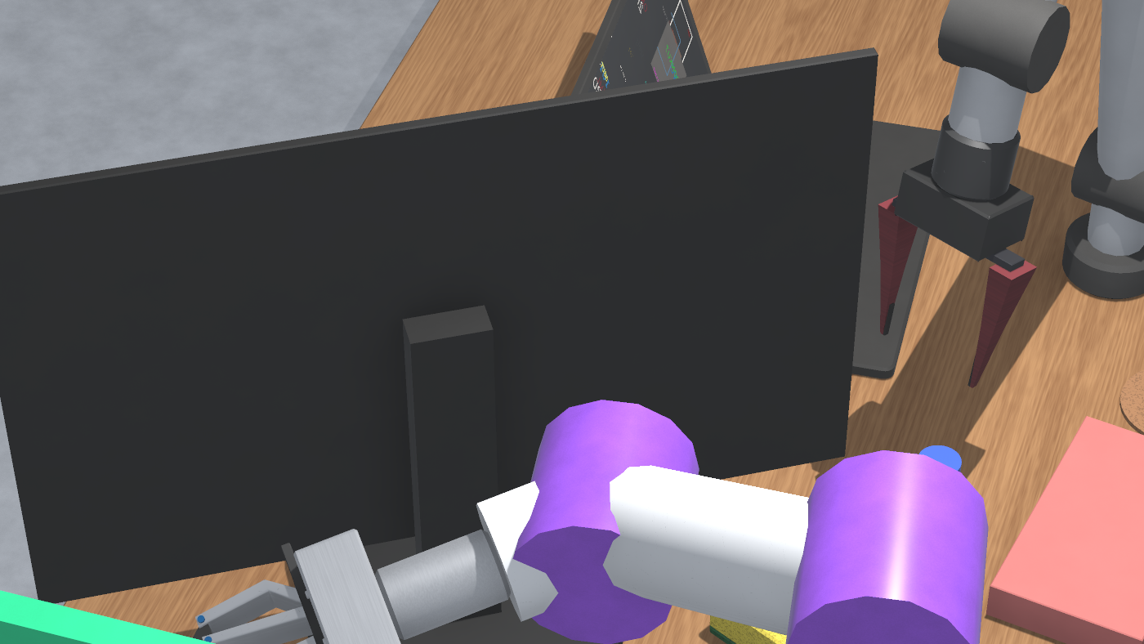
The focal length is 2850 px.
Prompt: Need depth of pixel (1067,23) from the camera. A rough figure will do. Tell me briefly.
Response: The camera sees pixel (1067,23) at a depth of 6 feet.

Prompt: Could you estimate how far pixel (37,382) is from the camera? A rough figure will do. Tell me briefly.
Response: In camera coordinates, pixel (37,382) has a depth of 6 feet.

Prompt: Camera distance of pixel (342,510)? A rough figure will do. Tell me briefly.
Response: From where the picture was taken, pixel (342,510) is about 6 feet away.

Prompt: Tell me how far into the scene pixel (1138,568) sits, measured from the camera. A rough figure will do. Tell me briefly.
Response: From the lens, pixel (1138,568) is about 7 feet away.

